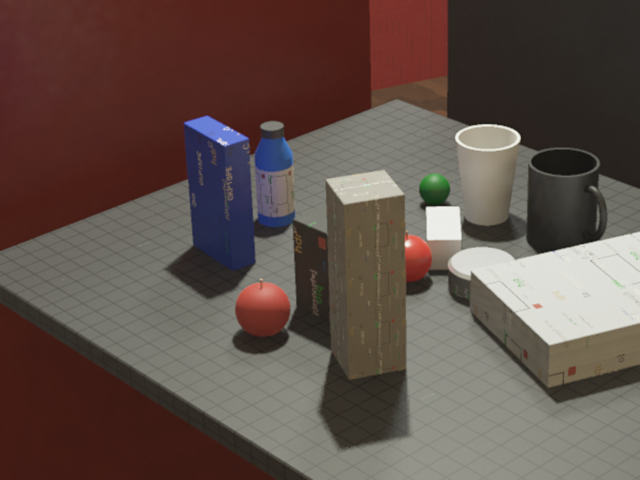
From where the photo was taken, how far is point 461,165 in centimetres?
214.4

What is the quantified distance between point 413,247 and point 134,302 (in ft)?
1.148

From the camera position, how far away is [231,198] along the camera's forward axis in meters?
2.031

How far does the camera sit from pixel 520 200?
223.2cm

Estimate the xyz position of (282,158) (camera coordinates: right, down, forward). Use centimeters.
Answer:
(-4.9, -10.7, 214.4)

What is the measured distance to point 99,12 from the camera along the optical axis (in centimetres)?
222.0

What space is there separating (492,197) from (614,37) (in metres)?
0.378

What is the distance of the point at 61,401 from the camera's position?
239.8 centimetres

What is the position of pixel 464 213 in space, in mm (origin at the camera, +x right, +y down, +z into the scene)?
(194, -36, 2190)

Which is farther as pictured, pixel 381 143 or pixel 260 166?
pixel 381 143

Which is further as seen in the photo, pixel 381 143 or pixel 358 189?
pixel 381 143

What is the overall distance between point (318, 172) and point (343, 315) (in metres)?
0.554

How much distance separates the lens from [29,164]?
222.2 centimetres

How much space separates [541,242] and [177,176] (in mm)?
597

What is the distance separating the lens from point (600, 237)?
2053 millimetres

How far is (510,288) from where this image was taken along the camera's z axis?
1.896 metres

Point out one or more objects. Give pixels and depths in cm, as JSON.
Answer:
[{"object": "box", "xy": [443, 235], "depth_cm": 205.0}]

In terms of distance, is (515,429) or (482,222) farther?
(482,222)
